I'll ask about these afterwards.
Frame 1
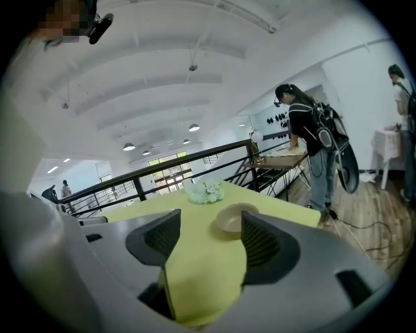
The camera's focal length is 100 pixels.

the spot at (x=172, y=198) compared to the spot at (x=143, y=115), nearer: The spot at (x=172, y=198).
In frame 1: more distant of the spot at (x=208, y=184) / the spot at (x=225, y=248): The spot at (x=208, y=184).
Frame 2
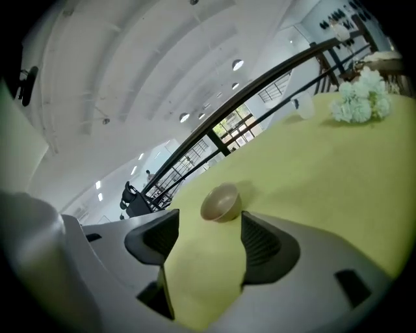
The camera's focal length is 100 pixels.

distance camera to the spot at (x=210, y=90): 15.4 feet.
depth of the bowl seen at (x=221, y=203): 0.9 feet.
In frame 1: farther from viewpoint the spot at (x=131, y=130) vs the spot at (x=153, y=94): The spot at (x=131, y=130).
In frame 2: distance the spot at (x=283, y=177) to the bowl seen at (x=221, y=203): 0.6 feet.
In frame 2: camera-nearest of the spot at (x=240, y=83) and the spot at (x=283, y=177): The spot at (x=283, y=177).
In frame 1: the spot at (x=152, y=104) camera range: 10.4 feet.
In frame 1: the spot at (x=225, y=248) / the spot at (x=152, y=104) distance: 14.8 feet.
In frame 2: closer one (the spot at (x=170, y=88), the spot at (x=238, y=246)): The spot at (x=238, y=246).
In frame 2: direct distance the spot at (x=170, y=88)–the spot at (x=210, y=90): 8.1 feet.
